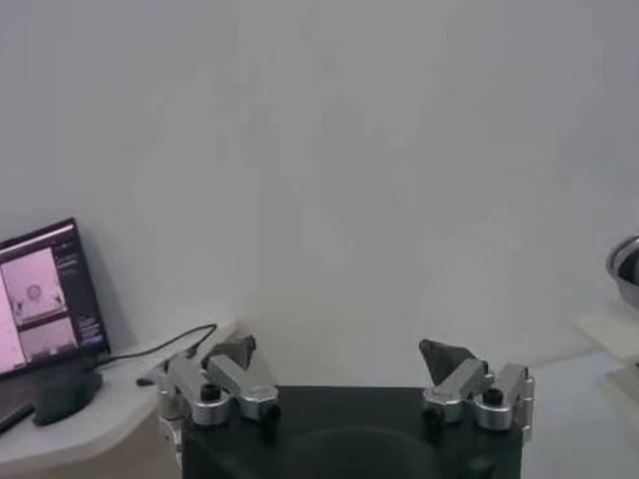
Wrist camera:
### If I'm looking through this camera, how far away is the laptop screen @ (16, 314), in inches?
31.0 inches

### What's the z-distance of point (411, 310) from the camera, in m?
0.685 metres

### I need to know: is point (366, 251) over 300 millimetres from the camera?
Yes

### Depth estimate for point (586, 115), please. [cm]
60.7 centimetres

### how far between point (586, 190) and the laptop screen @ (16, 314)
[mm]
987 millimetres

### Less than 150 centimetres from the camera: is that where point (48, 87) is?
Yes

